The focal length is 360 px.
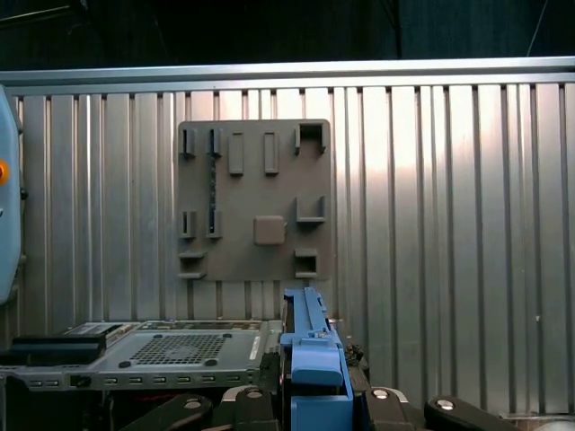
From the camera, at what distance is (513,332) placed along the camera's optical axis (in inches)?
18.90

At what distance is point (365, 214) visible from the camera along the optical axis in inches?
19.11

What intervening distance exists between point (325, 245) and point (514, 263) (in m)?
0.260

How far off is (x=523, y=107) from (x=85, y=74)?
0.607 m

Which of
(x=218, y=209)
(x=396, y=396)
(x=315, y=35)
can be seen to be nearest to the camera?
(x=396, y=396)

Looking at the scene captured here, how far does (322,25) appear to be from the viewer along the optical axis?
1.294 metres

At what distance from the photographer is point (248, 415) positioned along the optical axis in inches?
3.81

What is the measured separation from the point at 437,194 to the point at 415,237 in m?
0.067

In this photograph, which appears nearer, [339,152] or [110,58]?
[339,152]

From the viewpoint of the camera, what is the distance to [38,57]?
130.0cm

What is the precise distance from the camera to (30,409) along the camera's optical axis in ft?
1.201

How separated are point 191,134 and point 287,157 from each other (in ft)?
0.424

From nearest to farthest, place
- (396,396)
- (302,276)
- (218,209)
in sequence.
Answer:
(396,396)
(302,276)
(218,209)

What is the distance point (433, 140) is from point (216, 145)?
11.54 inches

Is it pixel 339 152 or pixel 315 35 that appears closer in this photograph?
pixel 339 152

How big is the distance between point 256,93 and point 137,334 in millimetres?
346

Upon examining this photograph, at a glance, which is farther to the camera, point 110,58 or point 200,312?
point 110,58

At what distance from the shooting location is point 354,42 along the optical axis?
1.289m

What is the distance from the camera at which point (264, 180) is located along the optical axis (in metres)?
0.476

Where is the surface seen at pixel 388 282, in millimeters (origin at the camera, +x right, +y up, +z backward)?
(137, -86, -483)

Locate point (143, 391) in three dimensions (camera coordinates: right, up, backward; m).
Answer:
(-0.132, -0.158, -0.323)

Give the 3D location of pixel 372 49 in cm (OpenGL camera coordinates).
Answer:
(30.9, 61.9, -128.7)

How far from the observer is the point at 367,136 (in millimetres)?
487
